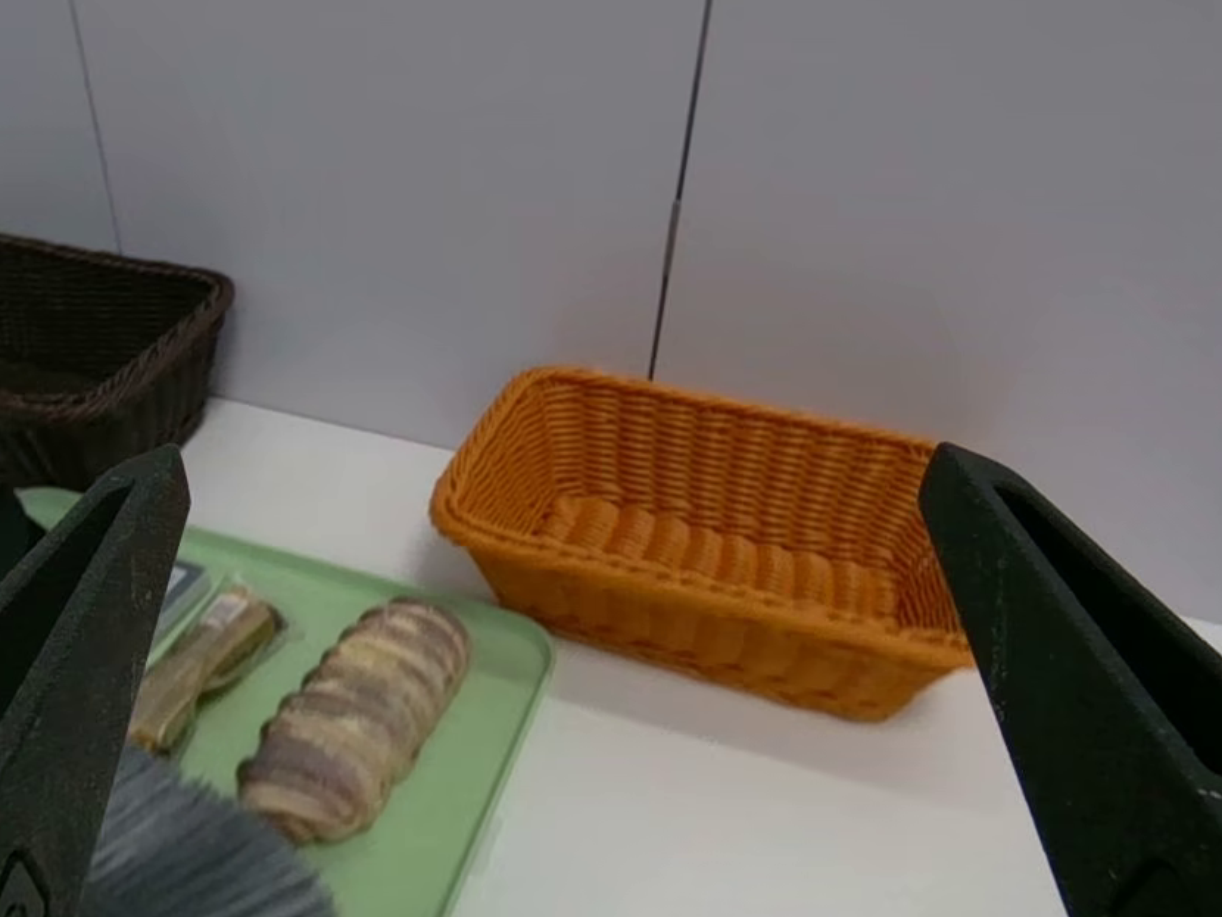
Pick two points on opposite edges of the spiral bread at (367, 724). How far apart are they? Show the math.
Actual span ≈ 6.3 cm
Edge pixels: (303, 681), (414, 756)
Span in pixels = sqrt((414 - 303)^2 + (756 - 681)^2) = 134 px
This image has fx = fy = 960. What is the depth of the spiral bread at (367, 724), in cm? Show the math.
Depth = focal length * actual span / span in pixels = 960 * 6.3 / 134 = 45.1 cm
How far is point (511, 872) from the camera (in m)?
0.429
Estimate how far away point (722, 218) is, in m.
0.534
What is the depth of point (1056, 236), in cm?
48.0
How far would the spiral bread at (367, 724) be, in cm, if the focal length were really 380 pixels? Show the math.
Depth = focal length * actual span / span in pixels = 380 * 6.3 / 134 = 17.9 cm
